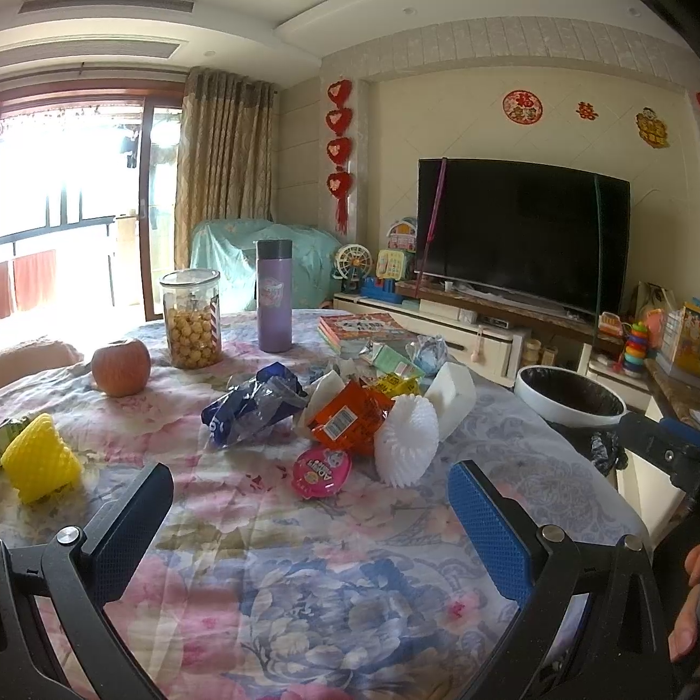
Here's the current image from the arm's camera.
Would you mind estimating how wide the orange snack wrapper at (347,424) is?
5.1 centimeters
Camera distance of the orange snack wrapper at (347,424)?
The camera is 29.4 centimeters from the orange snack wrapper at (347,424).
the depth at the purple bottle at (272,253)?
I'd estimate 55.6 centimeters.
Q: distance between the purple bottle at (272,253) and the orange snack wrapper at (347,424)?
About 36.6 centimeters, straight-line.
